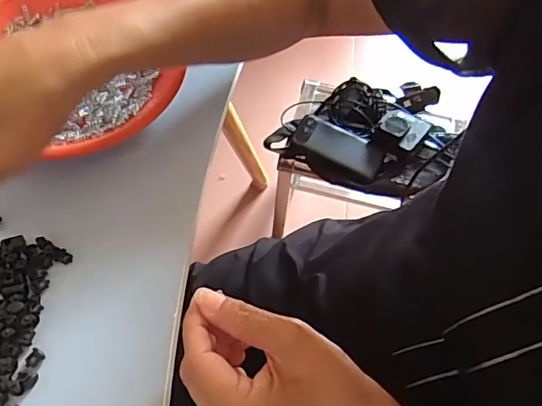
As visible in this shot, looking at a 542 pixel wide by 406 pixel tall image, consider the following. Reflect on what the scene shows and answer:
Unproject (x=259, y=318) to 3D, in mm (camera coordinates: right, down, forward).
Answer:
(-7, 67, 287)

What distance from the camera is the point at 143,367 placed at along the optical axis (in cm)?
31.3

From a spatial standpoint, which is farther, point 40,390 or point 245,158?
point 245,158

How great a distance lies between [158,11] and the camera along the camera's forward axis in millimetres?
330

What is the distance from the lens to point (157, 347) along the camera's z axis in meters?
0.32

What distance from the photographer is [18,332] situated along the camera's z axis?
1.033ft

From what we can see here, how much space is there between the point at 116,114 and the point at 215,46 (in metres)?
0.10

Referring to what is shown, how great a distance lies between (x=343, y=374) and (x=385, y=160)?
0.60 meters

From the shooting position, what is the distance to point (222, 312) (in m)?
0.29

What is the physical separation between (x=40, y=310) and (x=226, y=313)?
0.430ft

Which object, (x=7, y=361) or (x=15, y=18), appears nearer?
(x=7, y=361)

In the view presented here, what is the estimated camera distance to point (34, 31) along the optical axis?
292mm

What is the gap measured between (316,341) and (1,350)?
0.647 feet

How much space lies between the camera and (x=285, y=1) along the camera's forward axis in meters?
0.38

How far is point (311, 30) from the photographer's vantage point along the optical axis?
1.386ft

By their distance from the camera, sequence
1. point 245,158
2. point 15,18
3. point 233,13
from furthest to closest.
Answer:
point 245,158 → point 15,18 → point 233,13

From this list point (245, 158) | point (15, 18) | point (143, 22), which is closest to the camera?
point (143, 22)

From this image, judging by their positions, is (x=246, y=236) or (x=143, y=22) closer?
(x=143, y=22)

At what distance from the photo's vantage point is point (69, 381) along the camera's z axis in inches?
12.01

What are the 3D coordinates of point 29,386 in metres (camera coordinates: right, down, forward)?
(-0.147, 0.112, 0.302)

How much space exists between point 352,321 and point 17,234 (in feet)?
0.88

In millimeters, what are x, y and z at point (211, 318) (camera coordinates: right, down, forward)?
(-35, 67, 289)

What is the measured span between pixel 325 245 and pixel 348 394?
24.3 cm
